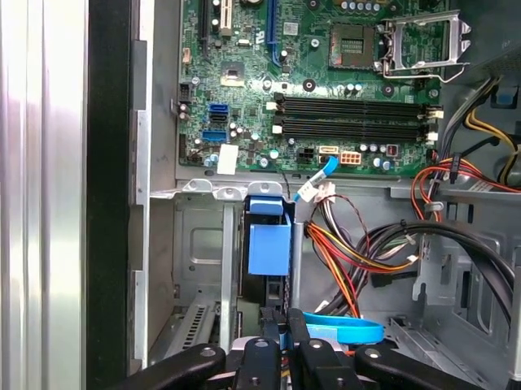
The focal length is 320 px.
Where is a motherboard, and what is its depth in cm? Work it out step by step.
Pixel: (282, 81)
Endpoints: (180, 82), (438, 88)
Size in pixels = sqrt((438 - 180)**2 + (88 - 82)**2) = 258 px
True size ~ 24.4 cm
Depth = focal length * true size / size in pixels = 320 * 24.4 / 258 = 30.3 cm
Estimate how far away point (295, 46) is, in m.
0.30
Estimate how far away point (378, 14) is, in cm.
29.7
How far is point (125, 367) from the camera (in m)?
0.15
